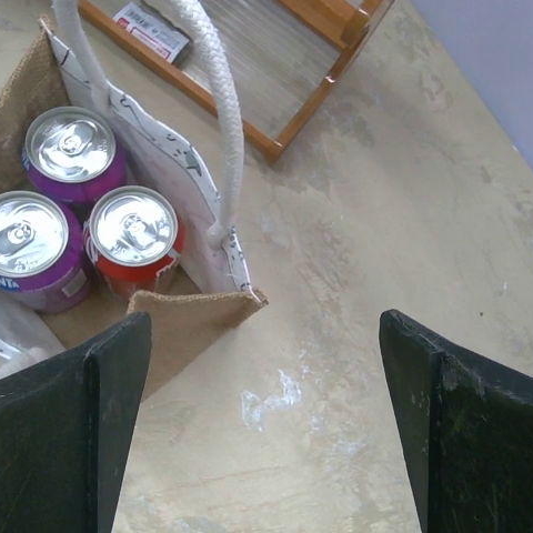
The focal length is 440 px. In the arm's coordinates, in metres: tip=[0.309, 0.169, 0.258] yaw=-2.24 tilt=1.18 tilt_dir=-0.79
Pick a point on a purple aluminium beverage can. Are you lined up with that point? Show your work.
Purple aluminium beverage can: pixel (24, 238)
Spot straight below the gripper: (192, 364)
Offset right in the picture: about -0.113 m
Offset up in the picture: about 0.065 m
Picture right, in the arm's axes = (cos(yaw), sin(yaw)) = (cos(-2.24), sin(-2.24)) = (-0.620, -0.784)
Picture up, in the arm's axes = (-sin(yaw), cos(yaw)) = (0.784, -0.620)
Move = offset right * picture right + offset up * picture up = -0.113 * (-0.620, -0.784) + 0.065 * (0.784, -0.620) = (0.121, 0.048) m
Target = tip + move = (0.309, 0.169) + (0.121, 0.048) = (0.430, 0.217) m
Length of the move = sqrt(0.121^2 + 0.048^2) = 0.130 m
Lined up (within 0.02 m)? 0.130 >= 0.02, so no
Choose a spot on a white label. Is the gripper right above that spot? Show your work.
White label: pixel (74, 285)
Spot straight below the gripper: (192, 364)
Offset right in the picture: about -0.090 m
Offset up in the picture: about 0.049 m
Picture right, in the arm's axes = (cos(yaw), sin(yaw)) = (cos(-2.24), sin(-2.24)) = (-0.620, -0.784)
Picture up, in the arm's axes = (-sin(yaw), cos(yaw)) = (0.784, -0.620)
Move = offset right * picture right + offset up * picture up = -0.090 * (-0.620, -0.784) + 0.049 * (0.784, -0.620) = (0.094, 0.040) m
Target = tip + move = (0.309, 0.169) + (0.094, 0.040) = (0.403, 0.209) m
Length of the move = sqrt(0.094^2 + 0.040^2) = 0.102 m
Lined up (within 0.02 m)? 0.102 >= 0.02, so no
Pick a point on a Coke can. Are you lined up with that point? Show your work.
Coke can: pixel (133, 233)
Spot straight below the gripper: (192, 364)
Offset right in the picture: about -0.051 m
Offset up in the picture: about 0.073 m
Picture right, in the arm's axes = (cos(yaw), sin(yaw)) = (cos(-2.24), sin(-2.24)) = (-0.620, -0.784)
Picture up, in the arm's axes = (-sin(yaw), cos(yaw)) = (0.784, -0.620)
Move = offset right * picture right + offset up * picture up = -0.051 * (-0.620, -0.784) + 0.073 * (0.784, -0.620) = (0.089, -0.005) m
Target = tip + move = (0.309, 0.169) + (0.089, -0.005) = (0.398, 0.164) m
Length of the move = sqrt(0.089^2 + (-0.005)^2) = 0.089 m
Lined up (within 0.02 m)? 0.089 >= 0.02, so no
